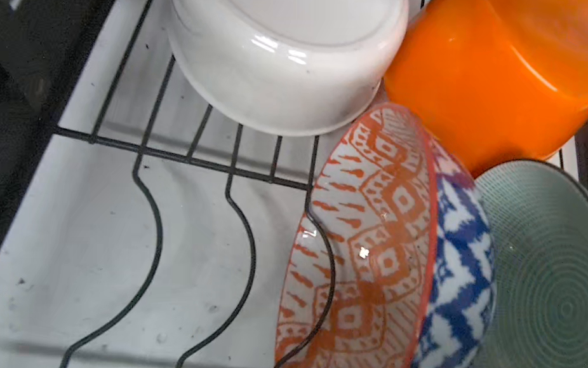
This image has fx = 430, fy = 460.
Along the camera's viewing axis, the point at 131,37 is 244 mm out.
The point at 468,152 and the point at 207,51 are 122 mm apart.
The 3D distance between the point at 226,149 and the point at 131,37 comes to 71 mm.
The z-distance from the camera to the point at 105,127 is 226 mm.
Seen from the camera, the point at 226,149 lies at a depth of 231 mm.
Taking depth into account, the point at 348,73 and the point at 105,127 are 117 mm apart.
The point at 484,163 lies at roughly 197 mm from the camera.
